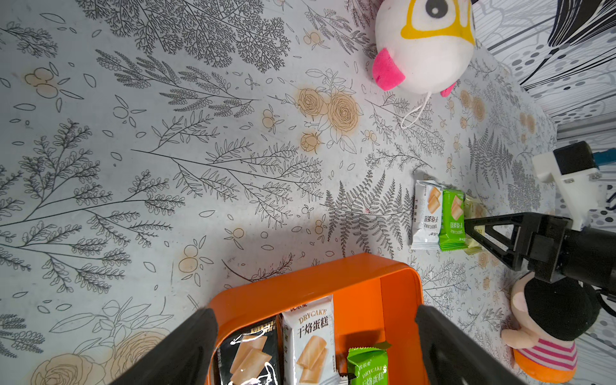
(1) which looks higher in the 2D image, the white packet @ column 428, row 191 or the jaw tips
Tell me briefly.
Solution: In the 2D image, the white packet @ column 428, row 191 appears higher than the jaw tips.
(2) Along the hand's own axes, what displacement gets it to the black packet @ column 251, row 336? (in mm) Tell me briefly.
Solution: It's 44mm to the left, 68mm down and 34mm forward.
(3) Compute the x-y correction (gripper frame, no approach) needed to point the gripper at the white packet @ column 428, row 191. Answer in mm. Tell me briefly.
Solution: It's 149mm to the right and 35mm down.
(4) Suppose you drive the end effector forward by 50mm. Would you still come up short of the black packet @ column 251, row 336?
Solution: No
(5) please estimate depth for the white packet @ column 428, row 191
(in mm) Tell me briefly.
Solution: 277mm, roughly.
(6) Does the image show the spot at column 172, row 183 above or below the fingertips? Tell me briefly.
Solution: The spot at column 172, row 183 appears above the fingertips in the image.
